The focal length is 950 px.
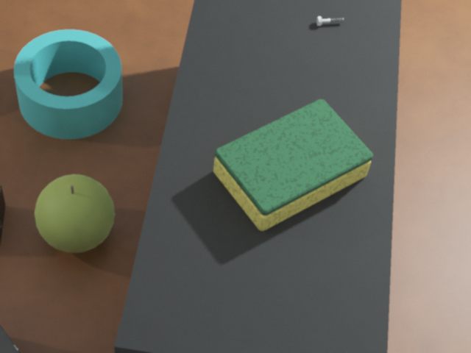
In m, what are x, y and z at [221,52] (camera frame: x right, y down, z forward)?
(-0.011, -0.096, 0.732)

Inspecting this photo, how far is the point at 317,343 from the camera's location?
23.32 inches

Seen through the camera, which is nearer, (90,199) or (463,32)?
(90,199)

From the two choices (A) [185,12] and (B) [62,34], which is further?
(A) [185,12]

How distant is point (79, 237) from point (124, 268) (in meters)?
0.061

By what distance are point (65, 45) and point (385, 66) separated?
1.265 feet

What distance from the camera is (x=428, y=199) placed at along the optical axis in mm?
952

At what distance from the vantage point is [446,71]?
105.8 cm

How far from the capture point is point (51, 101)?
0.928 m

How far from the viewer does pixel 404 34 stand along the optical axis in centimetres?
108.7

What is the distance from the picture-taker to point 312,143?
0.654 meters

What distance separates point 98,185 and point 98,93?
0.387 ft

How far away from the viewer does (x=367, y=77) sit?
728 mm

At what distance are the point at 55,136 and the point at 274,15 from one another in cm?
30.6

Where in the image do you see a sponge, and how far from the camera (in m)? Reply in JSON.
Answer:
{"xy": [291, 163], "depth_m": 0.642}

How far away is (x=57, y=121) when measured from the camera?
0.940 metres

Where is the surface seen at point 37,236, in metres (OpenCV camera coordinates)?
(-0.187, 0.056, 0.892)

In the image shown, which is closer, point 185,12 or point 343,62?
point 343,62
